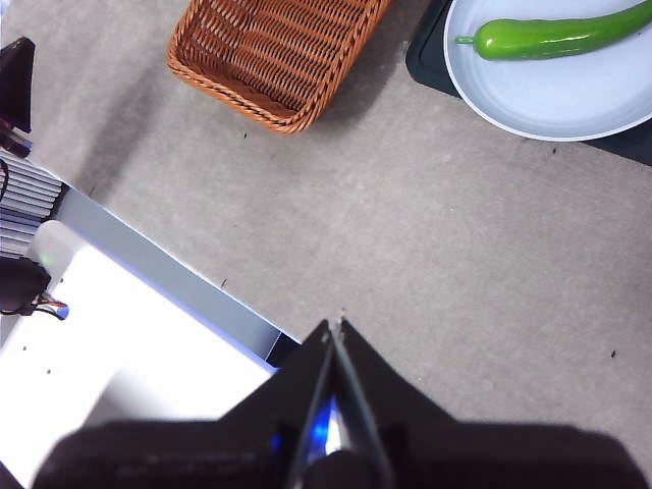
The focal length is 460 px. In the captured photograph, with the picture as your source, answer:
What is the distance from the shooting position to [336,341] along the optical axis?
0.112 m

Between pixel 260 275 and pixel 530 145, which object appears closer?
pixel 530 145

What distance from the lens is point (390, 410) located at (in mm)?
82

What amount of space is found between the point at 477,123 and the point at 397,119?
7.3 centimetres

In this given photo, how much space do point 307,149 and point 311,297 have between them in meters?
0.150

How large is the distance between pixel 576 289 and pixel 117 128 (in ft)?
1.721

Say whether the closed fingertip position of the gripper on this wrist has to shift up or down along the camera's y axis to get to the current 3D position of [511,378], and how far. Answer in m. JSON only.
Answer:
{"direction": "down", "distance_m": 0.078}

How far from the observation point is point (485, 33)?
1.248 feet

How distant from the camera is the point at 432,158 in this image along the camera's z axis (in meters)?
0.418

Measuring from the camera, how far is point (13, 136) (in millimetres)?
477

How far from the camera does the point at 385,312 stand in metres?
0.409

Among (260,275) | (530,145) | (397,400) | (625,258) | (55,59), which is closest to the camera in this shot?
(397,400)

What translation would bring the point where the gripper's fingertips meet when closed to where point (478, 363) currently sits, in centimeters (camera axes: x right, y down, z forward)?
(11.7, 6.8, 25.3)

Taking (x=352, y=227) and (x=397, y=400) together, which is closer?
(x=397, y=400)

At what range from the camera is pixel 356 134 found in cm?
44.8

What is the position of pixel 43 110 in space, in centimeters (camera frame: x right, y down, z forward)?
(-38.8, -17.7, 61.4)

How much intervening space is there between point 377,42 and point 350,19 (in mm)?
35

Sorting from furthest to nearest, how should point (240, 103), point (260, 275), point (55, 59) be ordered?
point (55, 59) → point (260, 275) → point (240, 103)

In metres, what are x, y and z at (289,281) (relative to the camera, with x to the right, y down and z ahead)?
(-0.043, 0.038, 0.447)

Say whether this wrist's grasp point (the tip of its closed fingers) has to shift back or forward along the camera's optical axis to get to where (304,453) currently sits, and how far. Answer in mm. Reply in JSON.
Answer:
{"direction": "back", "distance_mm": 45}

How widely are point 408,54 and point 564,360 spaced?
30.1 centimetres

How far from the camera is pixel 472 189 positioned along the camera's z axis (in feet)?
1.315

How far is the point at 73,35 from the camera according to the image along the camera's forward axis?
619 millimetres

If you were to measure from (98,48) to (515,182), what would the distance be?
21.36 inches

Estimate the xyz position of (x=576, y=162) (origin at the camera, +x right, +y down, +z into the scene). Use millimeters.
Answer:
(197, -66, 376)

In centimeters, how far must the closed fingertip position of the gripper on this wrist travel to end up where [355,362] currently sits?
2.3

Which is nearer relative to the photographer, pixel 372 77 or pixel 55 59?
pixel 372 77
